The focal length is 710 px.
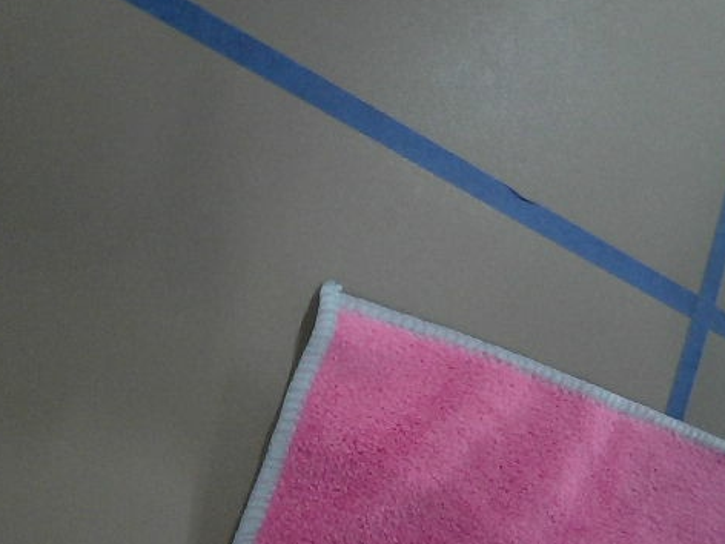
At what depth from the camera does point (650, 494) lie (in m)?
0.25

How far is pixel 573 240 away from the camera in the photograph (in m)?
0.25

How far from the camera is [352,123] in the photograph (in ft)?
0.74

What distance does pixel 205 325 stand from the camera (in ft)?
0.68

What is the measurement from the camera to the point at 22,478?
0.19m

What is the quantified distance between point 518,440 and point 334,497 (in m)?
0.07

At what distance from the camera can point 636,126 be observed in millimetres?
267

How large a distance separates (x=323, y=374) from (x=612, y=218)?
12.3cm

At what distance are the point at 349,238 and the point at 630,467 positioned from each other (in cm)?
13.2

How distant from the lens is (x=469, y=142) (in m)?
0.24

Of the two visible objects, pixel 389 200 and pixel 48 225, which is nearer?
pixel 48 225

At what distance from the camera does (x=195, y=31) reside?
0.21 meters

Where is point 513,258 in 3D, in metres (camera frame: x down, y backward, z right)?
(-0.004, -0.244, 0.052)

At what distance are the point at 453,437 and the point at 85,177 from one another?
0.443 ft

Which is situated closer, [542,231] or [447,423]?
[447,423]

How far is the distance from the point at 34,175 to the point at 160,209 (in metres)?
0.03

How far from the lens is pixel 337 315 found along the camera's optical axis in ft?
0.72

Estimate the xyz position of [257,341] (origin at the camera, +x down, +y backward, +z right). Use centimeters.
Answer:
(2.1, -21.1, -3.1)

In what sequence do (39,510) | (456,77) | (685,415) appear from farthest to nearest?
(685,415)
(456,77)
(39,510)

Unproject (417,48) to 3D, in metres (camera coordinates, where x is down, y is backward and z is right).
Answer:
(-0.073, -0.237, 0.018)

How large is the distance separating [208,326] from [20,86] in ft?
0.27

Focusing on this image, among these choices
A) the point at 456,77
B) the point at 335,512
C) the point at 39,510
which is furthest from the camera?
the point at 456,77

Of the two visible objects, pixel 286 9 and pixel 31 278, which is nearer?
pixel 31 278
